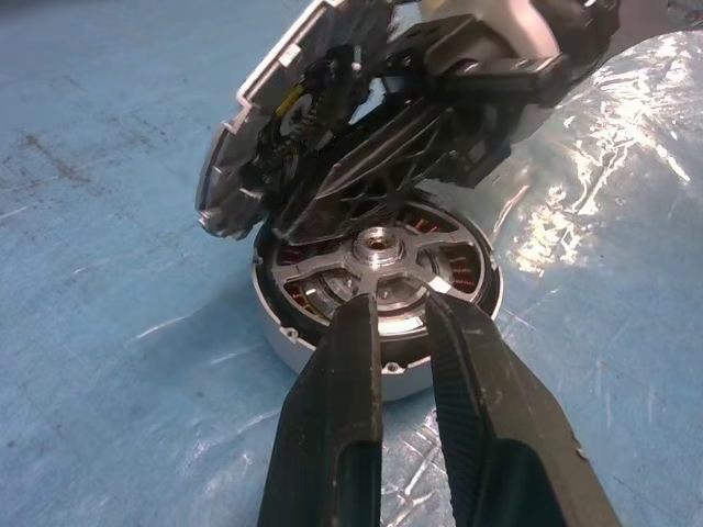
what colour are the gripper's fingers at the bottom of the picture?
they're mostly black or dark grey.
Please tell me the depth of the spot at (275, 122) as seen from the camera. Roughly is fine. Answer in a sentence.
The camera sees the spot at (275, 122) at a depth of 4 inches.
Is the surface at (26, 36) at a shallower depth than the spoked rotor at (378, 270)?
no
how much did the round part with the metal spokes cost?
i can't tell its price from a photo.
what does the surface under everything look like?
it's a scuffed blue surface, with shiny, wrinkled clear plastic on part of it.
